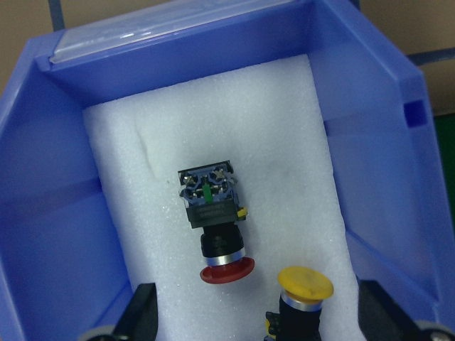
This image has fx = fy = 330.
If the yellow button at pixel (306,283) and the red cap at pixel (232,271) got mixed up and traded places, where would the yellow button at pixel (306,283) sit relative to the red cap at pixel (232,271) afterward, left or right?
left

If you reflected this image in a mirror held along its side edge, would the reflection show the yellow button at pixel (306,283) to the left or right of the red cap at pixel (232,271)?
left

